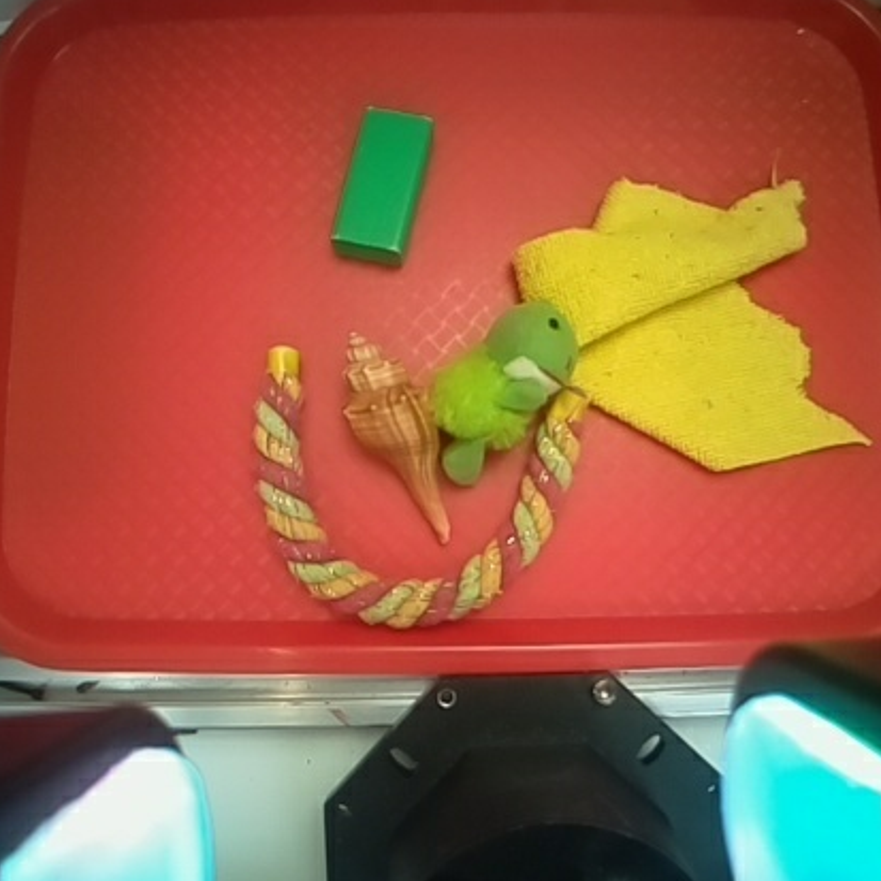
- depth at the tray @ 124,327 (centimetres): 29.3
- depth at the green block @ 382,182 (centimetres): 29.2
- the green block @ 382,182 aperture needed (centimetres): 3.1
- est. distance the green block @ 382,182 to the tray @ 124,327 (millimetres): 125
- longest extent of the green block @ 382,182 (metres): 0.068
